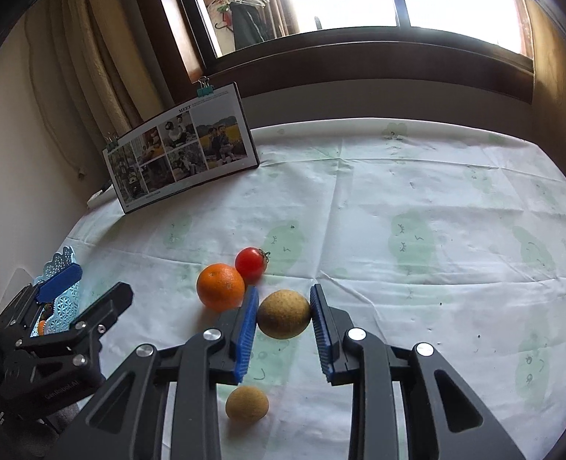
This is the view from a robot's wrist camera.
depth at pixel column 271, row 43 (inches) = 22.5
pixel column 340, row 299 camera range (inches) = 6.3
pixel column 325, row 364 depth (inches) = 2.8
